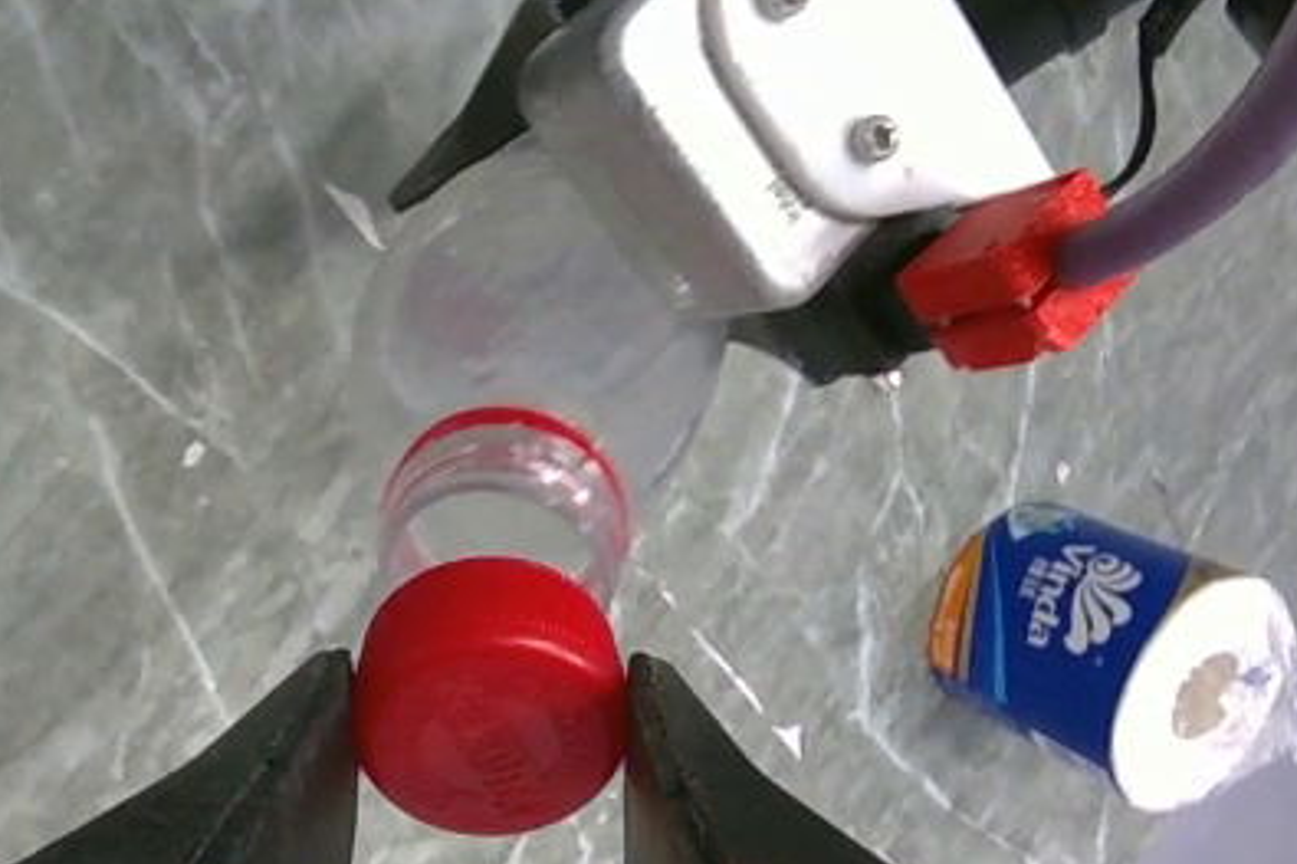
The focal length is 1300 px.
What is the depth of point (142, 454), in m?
0.383
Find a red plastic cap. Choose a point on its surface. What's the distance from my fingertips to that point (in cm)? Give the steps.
Where the fingertips would meet: pixel (487, 689), depth ~ 14.9 cm
Red plastic cap: pixel (490, 675), depth ~ 13.5 cm
Forward = object depth - fingertip depth = 13.5 - 14.9 = -1.4 cm
Right of the fingertips ~ 0.1 cm
Down from the fingertips ~ -0.3 cm
Distance = sqrt(forward**2 + right**2 + down**2) = sqrt((-1.4)**2 + 0.1**2 + (-0.3)**2) = 1.4 cm
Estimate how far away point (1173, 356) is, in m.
0.599
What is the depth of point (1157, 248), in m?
0.132
